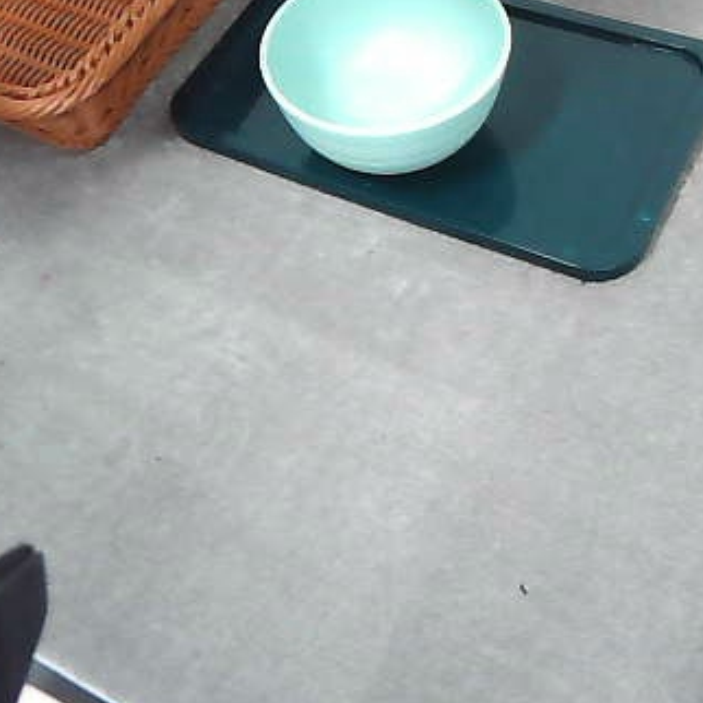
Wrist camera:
To bring the dark tray located at <566, 182> over to the bowl located at <380, 62>, does the robot need to move it down or up in the image?

Up.

State whether the dark tray located at <566, 182> lies to the right or left of the bowl located at <380, 62> as seen in the image.

Right.

Does a 18 centimetres forward stroke of the gripper leave the fingertips short of the bowl located at <380, 62>?

Yep.

